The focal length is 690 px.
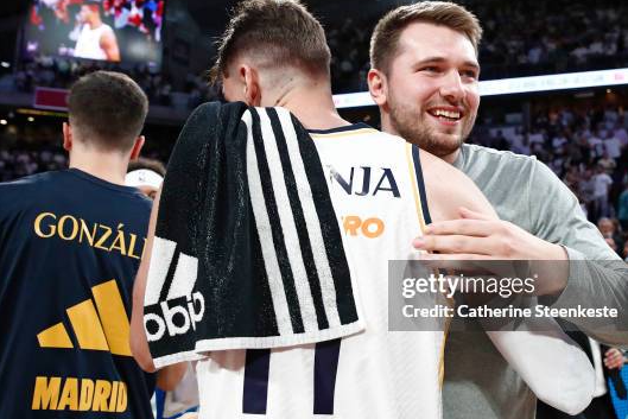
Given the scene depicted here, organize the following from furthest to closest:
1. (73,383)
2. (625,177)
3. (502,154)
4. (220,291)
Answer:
(625,177)
(73,383)
(502,154)
(220,291)

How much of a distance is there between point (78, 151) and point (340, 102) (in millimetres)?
13080

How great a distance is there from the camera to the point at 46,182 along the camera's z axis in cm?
228

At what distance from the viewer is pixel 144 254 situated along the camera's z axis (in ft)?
4.42

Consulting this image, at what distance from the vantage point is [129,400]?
90.2 inches

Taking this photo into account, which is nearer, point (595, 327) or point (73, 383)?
point (595, 327)

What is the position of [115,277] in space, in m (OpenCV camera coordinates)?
(-0.65, 0.22, 2.27)

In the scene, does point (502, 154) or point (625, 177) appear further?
point (625, 177)

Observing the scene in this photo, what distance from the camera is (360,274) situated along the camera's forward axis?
4.13 feet

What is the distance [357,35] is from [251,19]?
1730 cm

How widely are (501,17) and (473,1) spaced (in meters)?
1.21

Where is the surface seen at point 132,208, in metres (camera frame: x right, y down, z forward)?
(-0.62, 0.00, 2.37)

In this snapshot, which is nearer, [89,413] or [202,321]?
[202,321]

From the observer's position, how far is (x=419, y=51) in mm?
1834

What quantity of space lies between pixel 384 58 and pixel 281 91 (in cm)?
57

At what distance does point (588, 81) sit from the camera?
513 inches

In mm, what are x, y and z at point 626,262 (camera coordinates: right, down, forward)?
(704, 120, 1542)

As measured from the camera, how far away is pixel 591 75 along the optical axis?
42.7 ft

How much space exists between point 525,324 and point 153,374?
1.46m

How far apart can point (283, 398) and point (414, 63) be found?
1.00 m

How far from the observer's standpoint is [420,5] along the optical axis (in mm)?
1925

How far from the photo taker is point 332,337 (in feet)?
3.99

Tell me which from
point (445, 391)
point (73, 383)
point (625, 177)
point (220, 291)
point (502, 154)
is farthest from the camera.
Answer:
point (625, 177)
